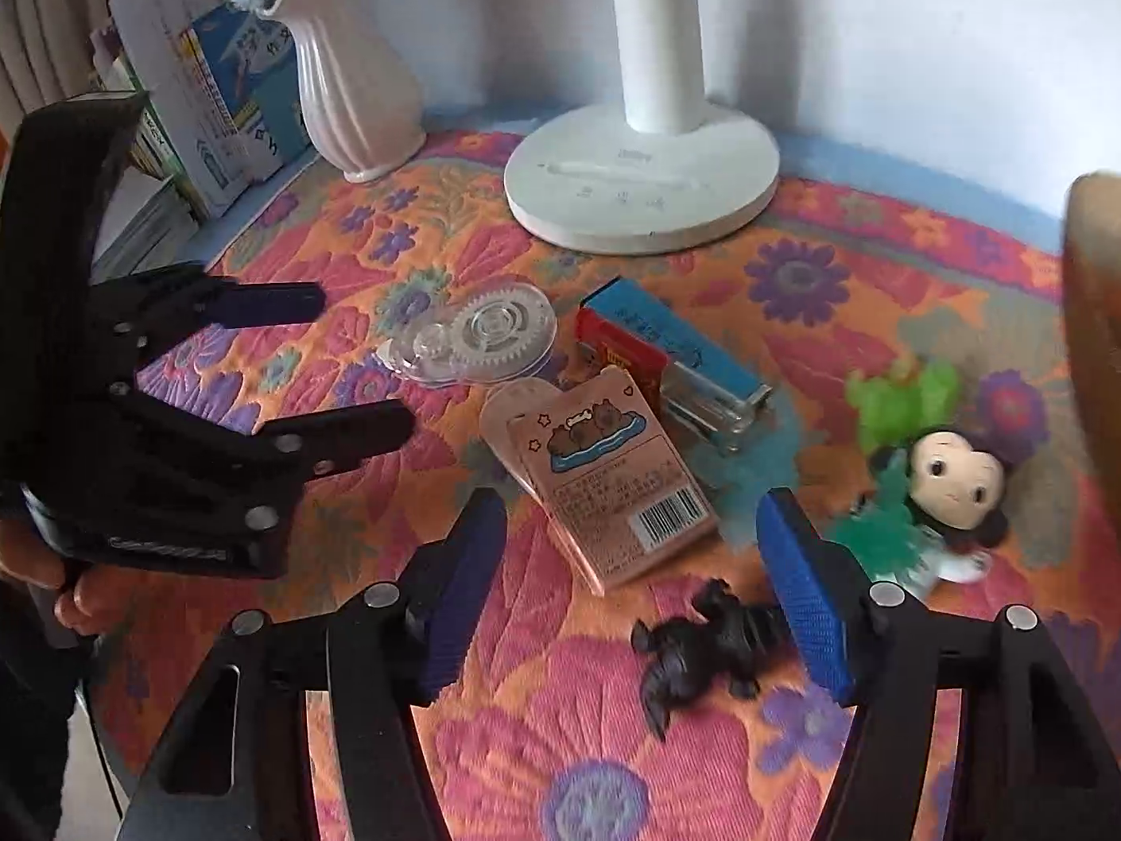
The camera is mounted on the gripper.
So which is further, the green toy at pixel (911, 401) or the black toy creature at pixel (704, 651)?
the green toy
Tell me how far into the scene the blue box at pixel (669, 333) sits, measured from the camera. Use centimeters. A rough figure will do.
17 centimeters
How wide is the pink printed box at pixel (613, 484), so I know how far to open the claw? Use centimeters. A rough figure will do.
4 centimeters
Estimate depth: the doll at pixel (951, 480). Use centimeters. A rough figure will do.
11 centimeters
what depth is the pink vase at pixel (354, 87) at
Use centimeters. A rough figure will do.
24 centimeters
